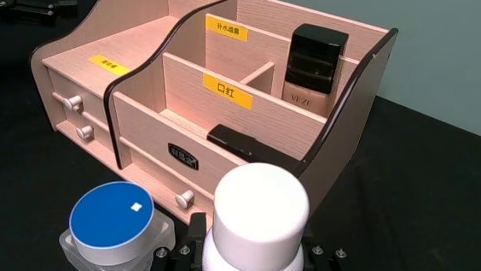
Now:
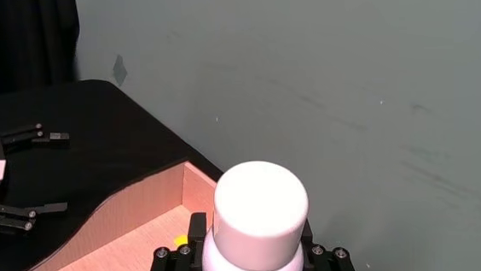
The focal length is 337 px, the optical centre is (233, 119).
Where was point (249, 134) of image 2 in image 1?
out of view
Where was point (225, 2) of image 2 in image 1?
out of view
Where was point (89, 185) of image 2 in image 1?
hidden
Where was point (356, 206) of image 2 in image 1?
hidden
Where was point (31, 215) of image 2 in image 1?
[49, 6]
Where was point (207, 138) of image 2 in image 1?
hidden
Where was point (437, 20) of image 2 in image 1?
out of view
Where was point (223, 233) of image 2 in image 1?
on the gripper
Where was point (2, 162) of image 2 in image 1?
out of view
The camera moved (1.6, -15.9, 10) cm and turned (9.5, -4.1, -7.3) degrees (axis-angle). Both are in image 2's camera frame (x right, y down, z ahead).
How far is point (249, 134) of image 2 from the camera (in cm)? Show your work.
Match in image 1: out of view, so can't triangulate
Depth by eye: about 50.1 cm
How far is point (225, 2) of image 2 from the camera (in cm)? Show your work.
Match in image 1: out of view, so can't triangulate
Depth by eye: about 47.1 cm
